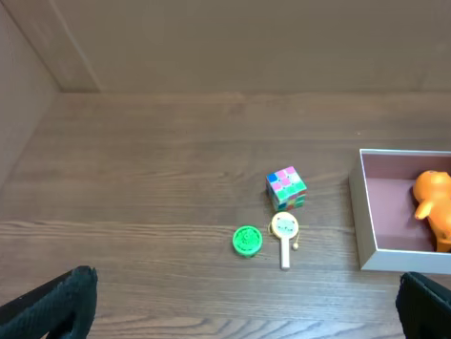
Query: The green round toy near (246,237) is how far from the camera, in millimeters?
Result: Depth: 545 mm.
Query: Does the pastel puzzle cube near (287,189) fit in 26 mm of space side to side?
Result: no
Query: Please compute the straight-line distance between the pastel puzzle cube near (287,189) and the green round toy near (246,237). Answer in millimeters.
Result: Straight line: 111 mm.
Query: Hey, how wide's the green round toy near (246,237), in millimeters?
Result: It's about 52 mm across.
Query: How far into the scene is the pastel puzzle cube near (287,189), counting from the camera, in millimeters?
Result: Approximately 556 mm.
